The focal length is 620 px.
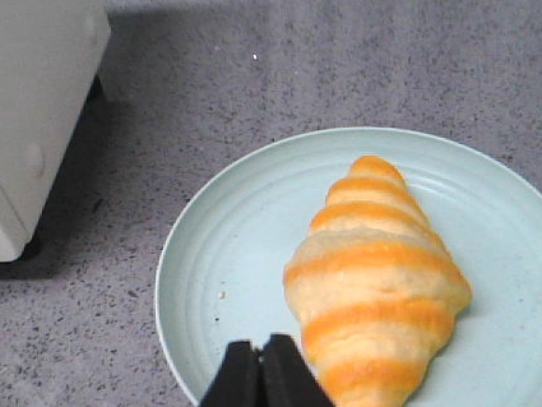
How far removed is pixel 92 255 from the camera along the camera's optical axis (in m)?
0.350

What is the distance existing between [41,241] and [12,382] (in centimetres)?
8.8

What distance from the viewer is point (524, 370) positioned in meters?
0.276

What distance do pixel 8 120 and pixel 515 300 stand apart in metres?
0.257

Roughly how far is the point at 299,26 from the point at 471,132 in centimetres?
17.1

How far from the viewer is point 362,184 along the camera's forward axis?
1.025ft

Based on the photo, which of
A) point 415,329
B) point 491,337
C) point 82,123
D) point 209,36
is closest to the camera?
point 415,329

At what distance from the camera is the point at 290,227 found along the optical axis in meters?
0.346

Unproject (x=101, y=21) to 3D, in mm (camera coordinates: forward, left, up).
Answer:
(426, 115, 123)

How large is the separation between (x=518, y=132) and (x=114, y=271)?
253 millimetres

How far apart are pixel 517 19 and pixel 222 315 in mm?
318

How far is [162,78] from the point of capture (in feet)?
1.511

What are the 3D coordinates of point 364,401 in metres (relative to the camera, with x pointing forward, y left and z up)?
(0.249, -0.037, -0.079)

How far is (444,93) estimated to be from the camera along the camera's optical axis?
41.5cm

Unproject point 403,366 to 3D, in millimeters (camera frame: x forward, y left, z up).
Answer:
(254, -54, -66)

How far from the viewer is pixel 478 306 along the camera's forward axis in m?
0.301

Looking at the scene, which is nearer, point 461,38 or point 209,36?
point 461,38

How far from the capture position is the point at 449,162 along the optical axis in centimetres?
34.6

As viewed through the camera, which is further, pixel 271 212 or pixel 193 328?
pixel 271 212

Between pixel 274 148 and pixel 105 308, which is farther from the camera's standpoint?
pixel 274 148

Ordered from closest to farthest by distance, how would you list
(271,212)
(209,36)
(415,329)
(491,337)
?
1. (415,329)
2. (491,337)
3. (271,212)
4. (209,36)

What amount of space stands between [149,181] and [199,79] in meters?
0.105

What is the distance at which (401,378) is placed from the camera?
0.831ft
